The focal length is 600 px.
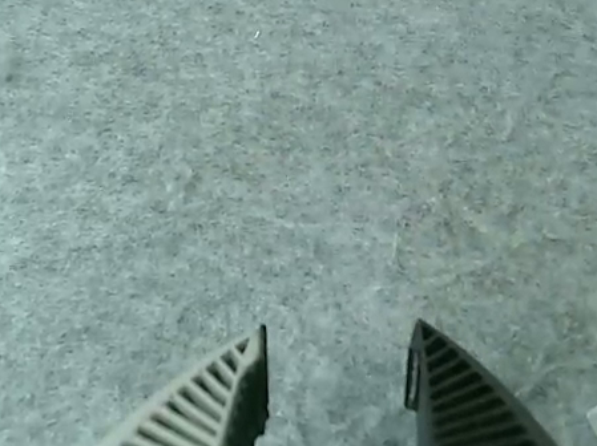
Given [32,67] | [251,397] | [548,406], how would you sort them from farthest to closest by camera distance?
1. [32,67]
2. [548,406]
3. [251,397]

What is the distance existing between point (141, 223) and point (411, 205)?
0.093 meters

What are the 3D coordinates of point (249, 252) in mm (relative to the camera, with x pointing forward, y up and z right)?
(202, -10, -16)

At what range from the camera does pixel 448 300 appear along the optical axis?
0.191 meters

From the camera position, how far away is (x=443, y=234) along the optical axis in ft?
0.665

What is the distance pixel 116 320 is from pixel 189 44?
0.116 meters

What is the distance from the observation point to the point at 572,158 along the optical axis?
0.707ft

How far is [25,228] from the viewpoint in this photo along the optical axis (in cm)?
20.9

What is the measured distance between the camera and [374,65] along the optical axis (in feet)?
0.785

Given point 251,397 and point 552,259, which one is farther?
point 552,259

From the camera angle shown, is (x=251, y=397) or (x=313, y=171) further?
(x=313, y=171)

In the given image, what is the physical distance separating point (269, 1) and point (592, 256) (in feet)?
0.535

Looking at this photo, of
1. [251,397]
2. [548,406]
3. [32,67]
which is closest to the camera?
[251,397]

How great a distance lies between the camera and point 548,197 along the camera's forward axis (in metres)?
0.208

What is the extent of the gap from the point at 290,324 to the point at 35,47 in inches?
6.07

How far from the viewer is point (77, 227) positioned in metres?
0.209

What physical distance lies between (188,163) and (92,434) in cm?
9.6

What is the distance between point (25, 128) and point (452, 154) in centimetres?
15.7

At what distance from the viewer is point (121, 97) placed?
9.24 inches

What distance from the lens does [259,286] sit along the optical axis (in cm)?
19.6

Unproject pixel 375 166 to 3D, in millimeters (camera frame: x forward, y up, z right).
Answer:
(217, 20, 28)

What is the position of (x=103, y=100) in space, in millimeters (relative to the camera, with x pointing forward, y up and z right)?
(234, 46, -73)
